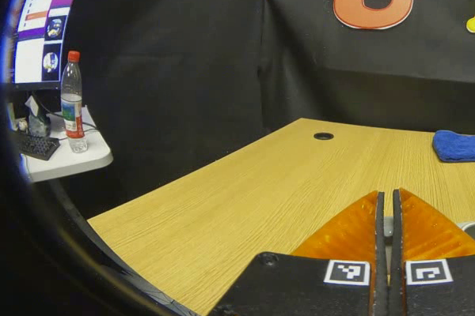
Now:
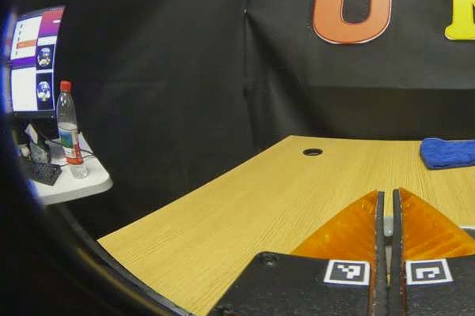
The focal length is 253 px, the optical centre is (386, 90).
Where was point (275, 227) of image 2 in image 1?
[280, 212]
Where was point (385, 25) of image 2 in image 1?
[407, 13]
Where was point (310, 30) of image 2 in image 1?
[330, 13]
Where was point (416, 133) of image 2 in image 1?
[431, 124]
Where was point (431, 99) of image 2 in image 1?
[448, 91]
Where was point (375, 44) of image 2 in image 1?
[395, 31]
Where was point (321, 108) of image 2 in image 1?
[336, 92]
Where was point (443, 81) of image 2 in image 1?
[461, 74]
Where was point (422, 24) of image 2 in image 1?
[444, 14]
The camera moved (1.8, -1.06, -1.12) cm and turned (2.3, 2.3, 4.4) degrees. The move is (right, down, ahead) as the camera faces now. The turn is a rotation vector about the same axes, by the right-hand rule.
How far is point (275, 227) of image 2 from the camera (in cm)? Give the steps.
Match in image 1: (280, 212)
Lens distortion: too large to triangulate
Depth ≈ 29.7 cm
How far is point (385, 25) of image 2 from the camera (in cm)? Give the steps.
Match in image 1: (407, 13)
Lens distortion: too large to triangulate
Depth ≈ 80.4 cm
